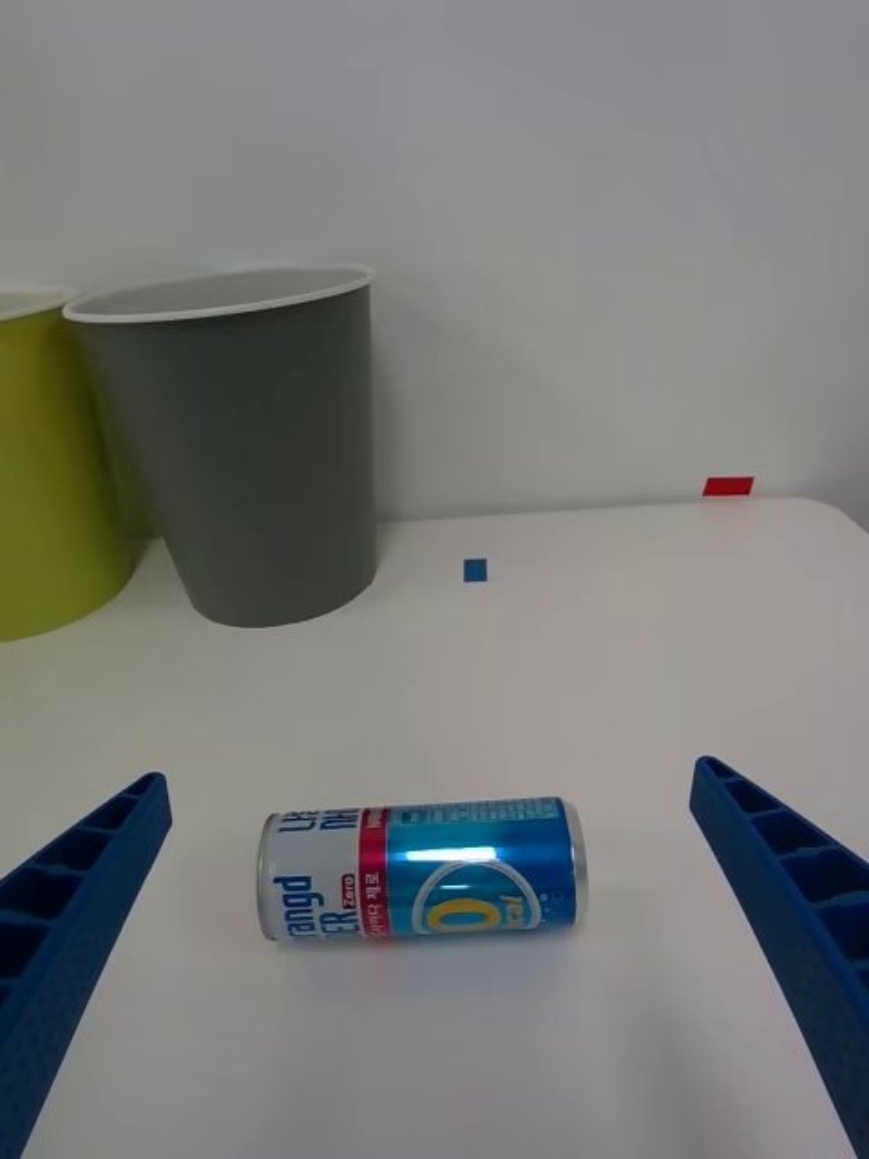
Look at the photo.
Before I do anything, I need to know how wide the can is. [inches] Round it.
Just about 2 in.
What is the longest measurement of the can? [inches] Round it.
I'd say 5 in.
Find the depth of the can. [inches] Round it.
About 11 in.
